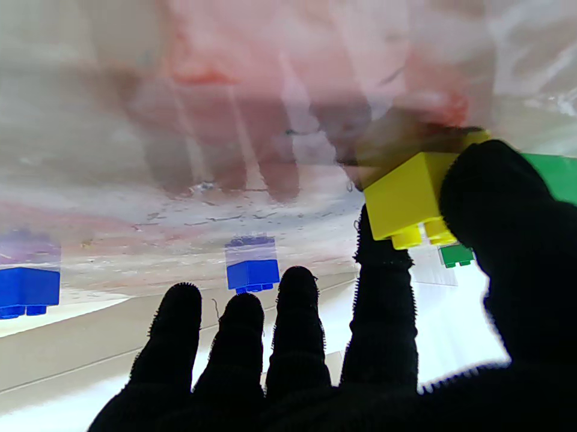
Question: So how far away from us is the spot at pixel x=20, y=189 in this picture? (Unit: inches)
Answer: 3.4 in.

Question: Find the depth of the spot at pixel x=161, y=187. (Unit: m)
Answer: 0.096 m.

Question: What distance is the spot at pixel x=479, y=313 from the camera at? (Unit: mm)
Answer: 664 mm.

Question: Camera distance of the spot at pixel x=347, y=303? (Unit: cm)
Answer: 55.7 cm.

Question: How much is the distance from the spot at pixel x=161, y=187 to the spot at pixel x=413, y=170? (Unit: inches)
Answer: 2.9 in.

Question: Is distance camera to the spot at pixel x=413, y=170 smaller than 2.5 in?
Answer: Nope.

